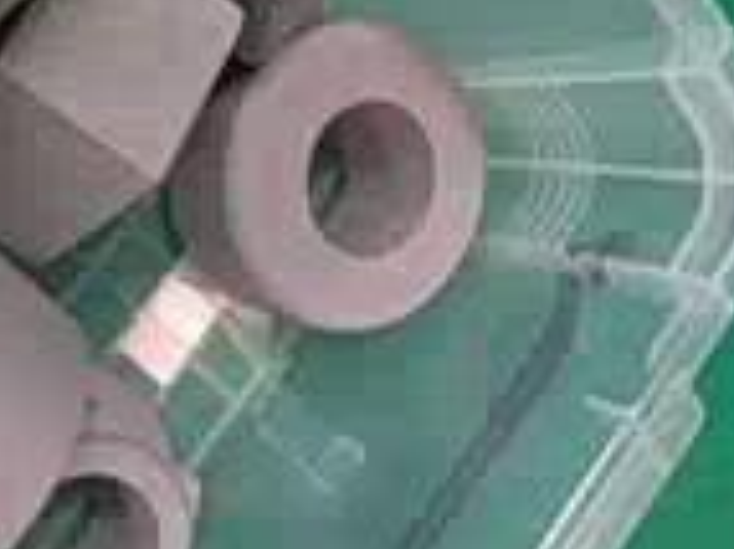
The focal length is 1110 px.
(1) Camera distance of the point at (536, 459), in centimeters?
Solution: 31.6 cm
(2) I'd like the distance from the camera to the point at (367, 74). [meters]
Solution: 0.344 m
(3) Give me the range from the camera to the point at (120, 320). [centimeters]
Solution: 36.7 cm
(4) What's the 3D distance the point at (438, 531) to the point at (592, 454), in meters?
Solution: 0.049 m
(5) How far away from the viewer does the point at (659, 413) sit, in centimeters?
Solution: 31.4 cm
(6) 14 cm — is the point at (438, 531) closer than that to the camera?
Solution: No
